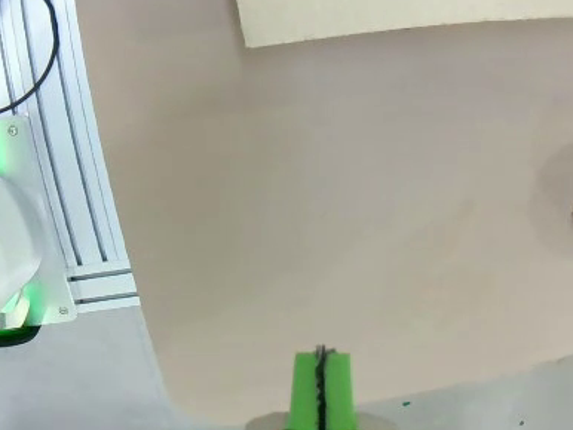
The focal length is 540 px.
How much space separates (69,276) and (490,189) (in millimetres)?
445

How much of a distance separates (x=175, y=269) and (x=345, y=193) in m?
0.146

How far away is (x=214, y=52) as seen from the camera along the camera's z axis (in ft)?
1.180

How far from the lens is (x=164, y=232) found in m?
0.403

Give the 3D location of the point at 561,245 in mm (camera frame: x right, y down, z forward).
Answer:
(256, 26, 447)

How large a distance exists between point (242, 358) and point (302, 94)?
0.230 meters

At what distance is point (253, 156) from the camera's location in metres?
0.389

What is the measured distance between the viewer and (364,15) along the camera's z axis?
0.252 m

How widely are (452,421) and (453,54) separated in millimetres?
1636

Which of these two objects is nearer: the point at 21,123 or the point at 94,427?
the point at 21,123

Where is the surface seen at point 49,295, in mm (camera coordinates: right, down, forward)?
(-265, 88, 548)

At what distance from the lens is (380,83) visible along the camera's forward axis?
380 mm

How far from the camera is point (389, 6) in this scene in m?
0.252

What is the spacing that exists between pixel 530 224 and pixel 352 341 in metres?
0.190

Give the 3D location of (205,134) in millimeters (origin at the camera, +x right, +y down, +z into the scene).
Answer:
(-59, -59, 380)

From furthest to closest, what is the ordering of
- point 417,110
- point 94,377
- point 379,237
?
1. point 94,377
2. point 379,237
3. point 417,110

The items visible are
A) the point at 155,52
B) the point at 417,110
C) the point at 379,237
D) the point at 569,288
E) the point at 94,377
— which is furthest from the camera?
the point at 94,377

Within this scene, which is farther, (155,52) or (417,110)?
(417,110)

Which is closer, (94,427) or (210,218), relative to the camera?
(210,218)

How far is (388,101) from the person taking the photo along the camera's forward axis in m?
0.385

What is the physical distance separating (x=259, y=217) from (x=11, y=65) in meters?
0.309

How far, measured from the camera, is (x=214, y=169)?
1.279 ft

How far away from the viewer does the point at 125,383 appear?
1.491 m
